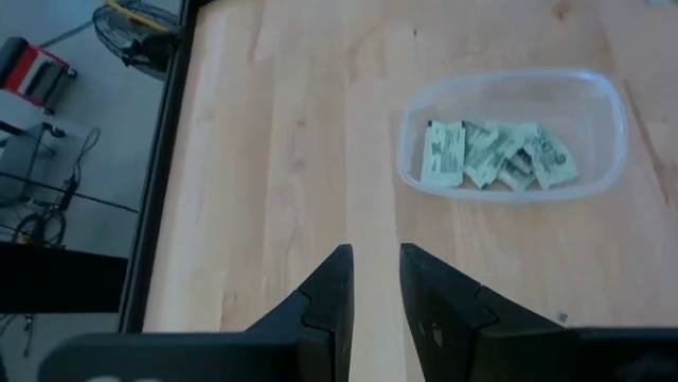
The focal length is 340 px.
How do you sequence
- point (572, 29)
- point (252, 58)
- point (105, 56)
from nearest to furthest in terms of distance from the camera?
point (572, 29) < point (252, 58) < point (105, 56)

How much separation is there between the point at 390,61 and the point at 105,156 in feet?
7.568

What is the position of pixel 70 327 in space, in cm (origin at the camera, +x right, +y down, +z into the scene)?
(-142.3, 69.5, 177.8)

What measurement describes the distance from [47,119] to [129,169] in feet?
4.030

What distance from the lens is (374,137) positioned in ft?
1.093

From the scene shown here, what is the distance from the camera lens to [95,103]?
2342mm

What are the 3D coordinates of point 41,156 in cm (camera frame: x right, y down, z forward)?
(-207.0, -26.2, 233.9)

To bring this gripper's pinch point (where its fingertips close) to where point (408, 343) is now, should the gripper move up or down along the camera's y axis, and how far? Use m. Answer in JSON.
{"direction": "down", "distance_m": 0.095}

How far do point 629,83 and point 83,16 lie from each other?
382.1 cm

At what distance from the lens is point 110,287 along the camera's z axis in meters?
1.496

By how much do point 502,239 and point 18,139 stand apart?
3.210 meters

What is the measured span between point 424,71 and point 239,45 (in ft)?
0.881

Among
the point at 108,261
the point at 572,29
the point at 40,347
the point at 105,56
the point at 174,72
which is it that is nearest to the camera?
the point at 572,29

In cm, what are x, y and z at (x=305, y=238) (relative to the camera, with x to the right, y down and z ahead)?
(-3.5, 4.2, 32.9)

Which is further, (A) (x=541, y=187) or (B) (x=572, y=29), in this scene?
(B) (x=572, y=29)

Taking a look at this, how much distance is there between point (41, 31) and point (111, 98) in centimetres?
170.5

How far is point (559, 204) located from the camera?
0.821 feet

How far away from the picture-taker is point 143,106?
2084 millimetres

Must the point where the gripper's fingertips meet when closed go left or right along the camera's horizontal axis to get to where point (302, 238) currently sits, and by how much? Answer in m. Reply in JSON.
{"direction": "left", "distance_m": 0.048}

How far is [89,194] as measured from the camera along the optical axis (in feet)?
6.683

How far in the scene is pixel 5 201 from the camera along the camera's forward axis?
7.400 feet

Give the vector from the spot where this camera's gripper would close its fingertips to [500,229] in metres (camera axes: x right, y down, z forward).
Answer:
(0.111, 0.008, 0.152)

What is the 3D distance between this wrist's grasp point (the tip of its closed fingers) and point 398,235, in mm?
188

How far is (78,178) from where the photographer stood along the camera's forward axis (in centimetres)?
213.9

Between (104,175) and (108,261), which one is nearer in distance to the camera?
(108,261)

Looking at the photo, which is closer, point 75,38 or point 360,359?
point 360,359

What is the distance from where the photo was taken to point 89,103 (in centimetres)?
237.6
